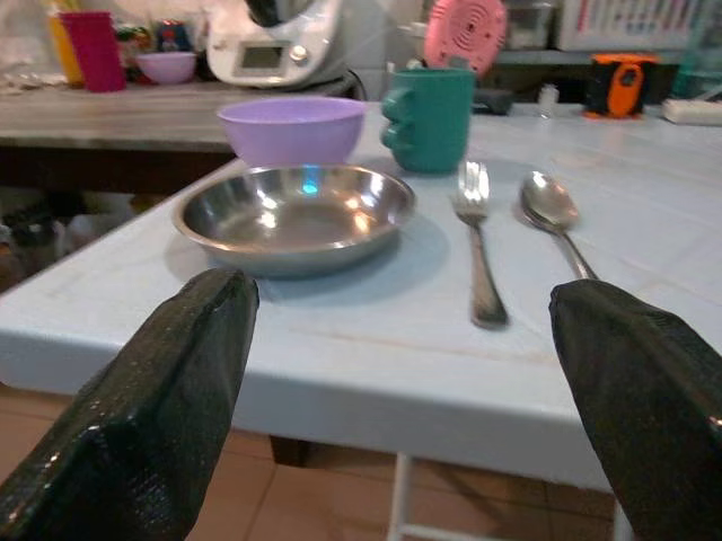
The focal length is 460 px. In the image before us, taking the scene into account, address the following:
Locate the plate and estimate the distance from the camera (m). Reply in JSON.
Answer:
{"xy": [297, 214], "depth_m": 0.341}

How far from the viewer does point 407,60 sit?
1.14 metres

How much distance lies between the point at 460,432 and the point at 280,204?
23.1 cm

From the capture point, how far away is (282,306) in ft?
0.80

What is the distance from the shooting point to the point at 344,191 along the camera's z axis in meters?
0.36

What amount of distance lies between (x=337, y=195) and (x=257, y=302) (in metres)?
0.26

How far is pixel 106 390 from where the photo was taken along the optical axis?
0.194 feet

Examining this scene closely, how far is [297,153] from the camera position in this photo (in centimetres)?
39.1

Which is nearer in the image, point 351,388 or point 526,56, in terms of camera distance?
point 351,388

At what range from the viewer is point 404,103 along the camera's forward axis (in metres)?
0.39

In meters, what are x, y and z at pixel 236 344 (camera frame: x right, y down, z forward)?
(-0.025, 0.015, 0.088)

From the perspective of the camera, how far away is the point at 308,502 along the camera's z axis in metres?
0.89

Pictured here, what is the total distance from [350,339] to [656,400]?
160mm

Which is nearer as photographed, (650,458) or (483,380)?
(650,458)

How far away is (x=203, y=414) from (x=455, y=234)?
268 millimetres

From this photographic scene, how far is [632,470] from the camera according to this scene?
0.07 m

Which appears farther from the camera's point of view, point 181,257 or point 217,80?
point 217,80

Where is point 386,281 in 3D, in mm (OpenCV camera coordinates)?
(13, 9, 267)
